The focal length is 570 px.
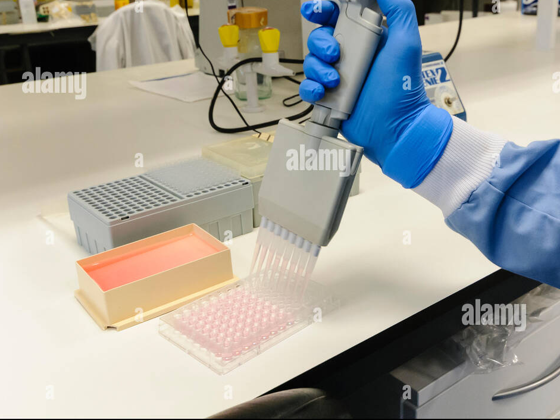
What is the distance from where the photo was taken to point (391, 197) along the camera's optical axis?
986 millimetres

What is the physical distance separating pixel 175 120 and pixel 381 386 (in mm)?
913

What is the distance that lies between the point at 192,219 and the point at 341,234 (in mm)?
224

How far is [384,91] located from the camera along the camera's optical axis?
0.67 metres

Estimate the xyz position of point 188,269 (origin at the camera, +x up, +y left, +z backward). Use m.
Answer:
(-0.07, 0.11, -0.71)

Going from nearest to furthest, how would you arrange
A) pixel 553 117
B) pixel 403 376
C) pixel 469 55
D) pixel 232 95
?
1. pixel 403 376
2. pixel 553 117
3. pixel 232 95
4. pixel 469 55

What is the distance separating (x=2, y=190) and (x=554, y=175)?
0.95 m

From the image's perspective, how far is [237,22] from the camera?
1342 millimetres

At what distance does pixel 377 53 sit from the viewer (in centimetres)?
68

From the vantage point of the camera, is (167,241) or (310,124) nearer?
(310,124)

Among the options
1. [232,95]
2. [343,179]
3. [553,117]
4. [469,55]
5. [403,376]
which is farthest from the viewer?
[469,55]

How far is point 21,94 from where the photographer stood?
181 cm

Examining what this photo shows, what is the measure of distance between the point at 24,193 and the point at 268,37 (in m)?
0.59

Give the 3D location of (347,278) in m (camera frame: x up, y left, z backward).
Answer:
(-0.09, -0.09, -0.76)

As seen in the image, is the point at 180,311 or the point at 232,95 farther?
the point at 232,95

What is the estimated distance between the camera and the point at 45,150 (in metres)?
1.29

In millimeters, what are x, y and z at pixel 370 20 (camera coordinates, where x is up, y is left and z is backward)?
(215, -102, -632)

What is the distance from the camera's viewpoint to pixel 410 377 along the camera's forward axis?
2.40 ft

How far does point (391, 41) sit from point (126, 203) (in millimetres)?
426

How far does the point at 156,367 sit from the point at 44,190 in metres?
0.60

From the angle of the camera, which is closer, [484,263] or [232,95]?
[484,263]

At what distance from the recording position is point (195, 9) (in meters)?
4.41

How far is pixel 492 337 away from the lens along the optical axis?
79 cm
